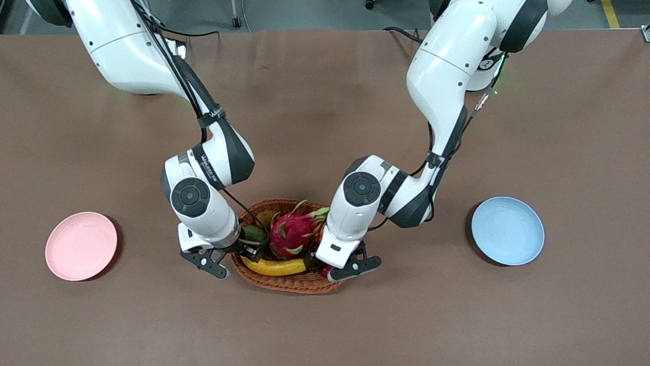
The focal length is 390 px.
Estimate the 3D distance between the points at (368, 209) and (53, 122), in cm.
111.1
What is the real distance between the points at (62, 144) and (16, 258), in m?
0.369
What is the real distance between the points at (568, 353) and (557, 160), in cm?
55.5
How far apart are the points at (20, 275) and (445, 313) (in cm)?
115.7
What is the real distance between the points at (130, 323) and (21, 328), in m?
0.287
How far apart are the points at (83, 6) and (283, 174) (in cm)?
67.2
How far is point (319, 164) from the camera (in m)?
1.196
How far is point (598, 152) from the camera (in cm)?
120.7
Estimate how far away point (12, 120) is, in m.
1.261
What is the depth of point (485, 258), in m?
1.086
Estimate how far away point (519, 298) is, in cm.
105.3
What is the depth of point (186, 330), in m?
1.034
